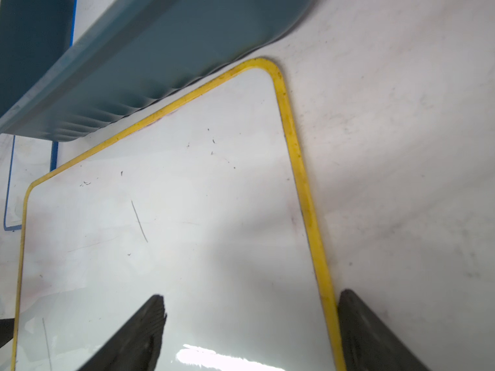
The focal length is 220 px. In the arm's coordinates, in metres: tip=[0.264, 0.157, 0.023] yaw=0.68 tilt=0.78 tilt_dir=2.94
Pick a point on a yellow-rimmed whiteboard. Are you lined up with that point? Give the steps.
Yellow-rimmed whiteboard: pixel (173, 213)
Spot straight below the gripper: (270, 297)
Gap right in the image ≈ -0.074 m
Gap up in the image ≈ 0.041 m
Image right, in the arm's axes = (cos(yaw), sin(yaw)) = (cos(0.68), sin(0.68)) = (0.778, 0.629)
Image up, in the arm's axes = (-sin(yaw), cos(yaw)) = (-0.629, 0.778)
Move = gap right × image right + gap up × image up = -0.074 × (0.778, 0.629) + 0.041 × (-0.629, 0.778) = (-0.083, -0.015) m
New position = tip + move = (0.264, 0.157) + (-0.083, -0.015) = (0.181, 0.142) m
Length of the move = √((-0.083)² + (-0.015)²) = 0.084 m
Lined up (within 0.02 m)? 0.084 ≥ 0.02, so no
